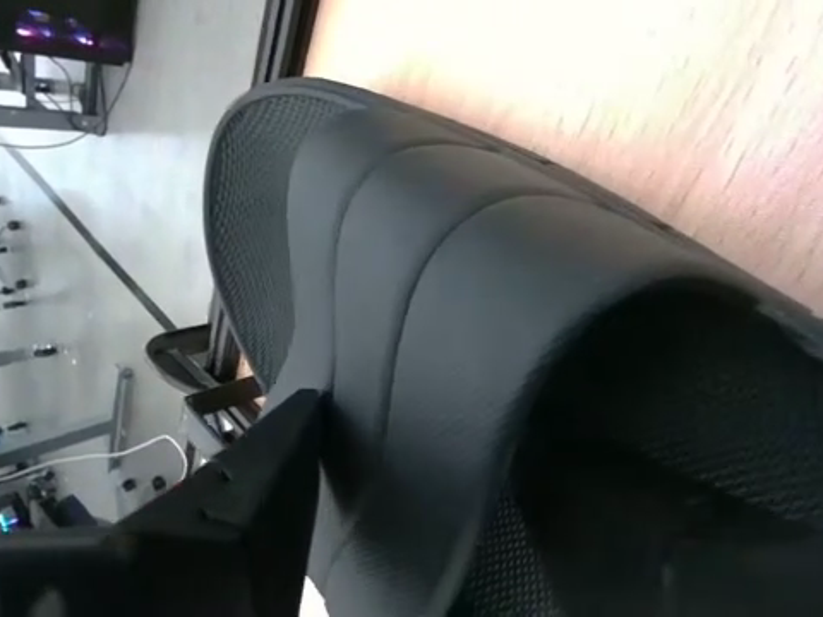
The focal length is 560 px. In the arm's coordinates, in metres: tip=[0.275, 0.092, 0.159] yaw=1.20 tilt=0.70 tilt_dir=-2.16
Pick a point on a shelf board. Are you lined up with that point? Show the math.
Shelf board: pixel (702, 103)
Where the gripper would land if lowered straight down: (413, 410)
Error right in the picture: about 0.014 m
Error up in the picture: about 0.078 m
Picture right, in the arm's axes = (cos(yaw), sin(yaw)) = (cos(1.20), sin(1.20)) = (0.362, 0.932)
Picture up, in the arm's axes = (-sin(yaw), cos(yaw)) = (-0.932, 0.362)
Move = error right * picture right + error up * picture up = 0.014 * (0.362, 0.932) + 0.078 * (-0.932, 0.362) = (-0.068, 0.041) m
New position = tip + move = (0.275, 0.092) + (-0.068, 0.041) = (0.207, 0.133) m
Distance to move = sqrt((-0.068)^2 + 0.041^2) = 0.079 m
Lined up (within 0.02 m)? 0.079 >= 0.02, so no
